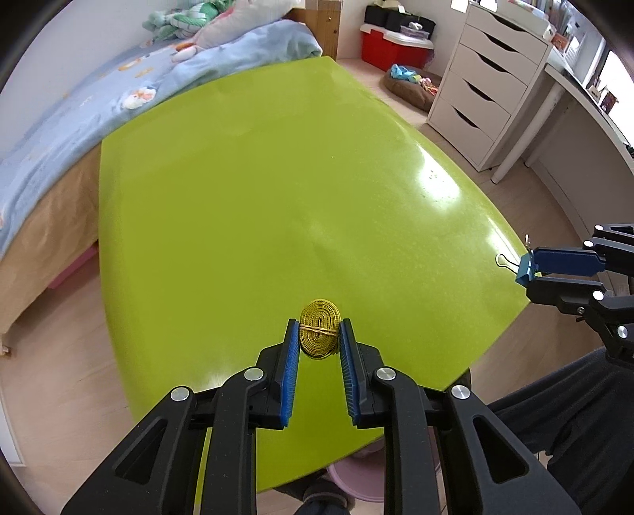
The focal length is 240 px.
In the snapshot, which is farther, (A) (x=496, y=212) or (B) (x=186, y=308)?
(A) (x=496, y=212)

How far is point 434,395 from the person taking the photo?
0.070 metres

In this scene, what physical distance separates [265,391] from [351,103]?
38.3 centimetres

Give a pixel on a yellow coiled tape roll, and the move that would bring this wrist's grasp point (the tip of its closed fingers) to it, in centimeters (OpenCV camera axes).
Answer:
[319, 335], offset (0.0, -0.2, -1.5)

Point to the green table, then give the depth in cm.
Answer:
[277,189], 22.9 cm

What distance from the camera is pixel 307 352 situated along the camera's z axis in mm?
113

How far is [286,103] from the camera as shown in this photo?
0.978 ft

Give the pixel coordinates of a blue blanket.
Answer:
[99, 90]

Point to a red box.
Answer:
(392, 43)

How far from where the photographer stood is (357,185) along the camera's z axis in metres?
0.237

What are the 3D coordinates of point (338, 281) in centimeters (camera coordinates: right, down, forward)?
(1.5, 1.1, 19.5)

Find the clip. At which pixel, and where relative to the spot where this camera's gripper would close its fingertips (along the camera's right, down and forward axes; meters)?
(525, 268), offset (0.125, -0.035, -0.021)

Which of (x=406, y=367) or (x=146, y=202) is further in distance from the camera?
(x=146, y=202)

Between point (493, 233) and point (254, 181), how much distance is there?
0.898 feet

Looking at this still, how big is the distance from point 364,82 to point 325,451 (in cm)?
151.9

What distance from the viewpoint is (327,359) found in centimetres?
17.0

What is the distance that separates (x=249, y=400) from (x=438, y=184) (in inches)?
11.07

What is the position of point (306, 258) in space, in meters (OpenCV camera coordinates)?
(-0.011, -0.008, 0.201)

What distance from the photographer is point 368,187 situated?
0.237 m

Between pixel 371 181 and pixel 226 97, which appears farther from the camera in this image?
pixel 226 97

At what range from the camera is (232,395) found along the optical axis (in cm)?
6.5

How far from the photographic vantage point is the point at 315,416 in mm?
153
